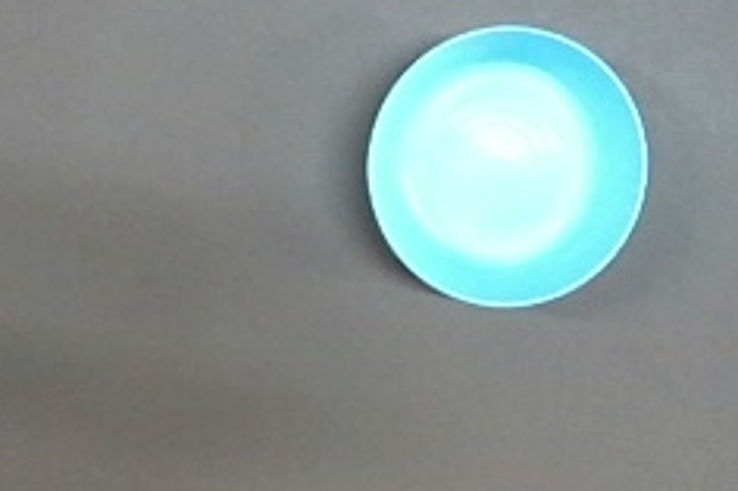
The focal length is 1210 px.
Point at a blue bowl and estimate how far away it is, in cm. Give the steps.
Pixel: (508, 164)
Endpoints: (506, 26), (506, 308)
Size in pixels = 308 - 26 = 282 px
True size ~ 12.3 cm
Distance from the camera = focal length * true size / size in pixels = 1210 * 12.3 / 282 = 52.8 cm
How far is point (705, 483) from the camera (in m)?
0.58
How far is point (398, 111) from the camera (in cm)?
53.5
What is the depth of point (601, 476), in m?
0.58
